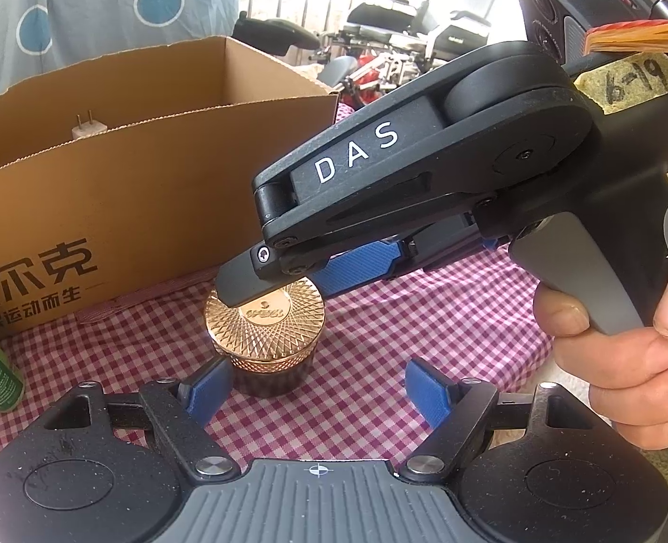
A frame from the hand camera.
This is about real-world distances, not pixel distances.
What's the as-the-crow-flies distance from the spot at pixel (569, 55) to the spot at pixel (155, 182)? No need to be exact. 183 mm
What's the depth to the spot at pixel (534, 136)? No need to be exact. 63 mm
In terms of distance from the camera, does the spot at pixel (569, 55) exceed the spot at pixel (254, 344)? nope
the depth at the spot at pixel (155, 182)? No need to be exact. 155 mm
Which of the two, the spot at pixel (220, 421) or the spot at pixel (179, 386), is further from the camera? the spot at pixel (220, 421)
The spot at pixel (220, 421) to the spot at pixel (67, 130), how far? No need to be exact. 301 mm
